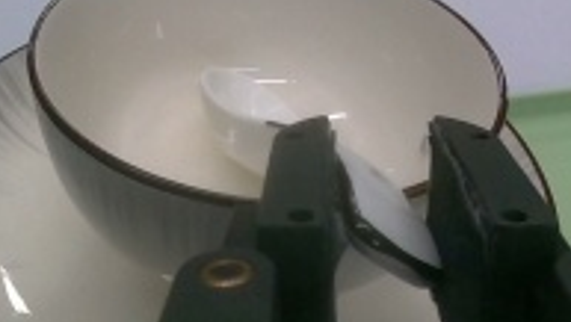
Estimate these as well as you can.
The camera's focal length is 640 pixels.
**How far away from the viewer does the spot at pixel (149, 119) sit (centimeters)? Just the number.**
18.2

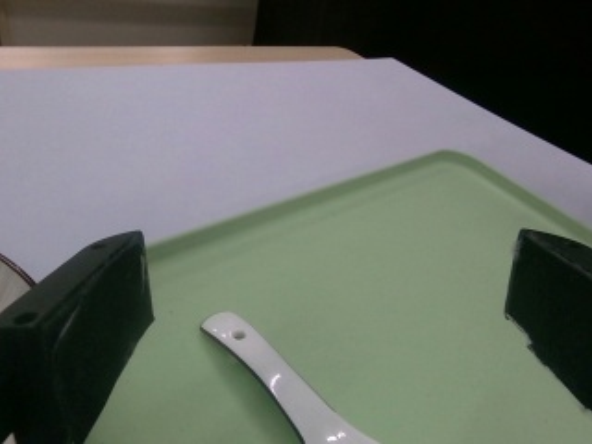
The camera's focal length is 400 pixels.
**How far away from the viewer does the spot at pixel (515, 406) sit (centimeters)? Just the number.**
19.1

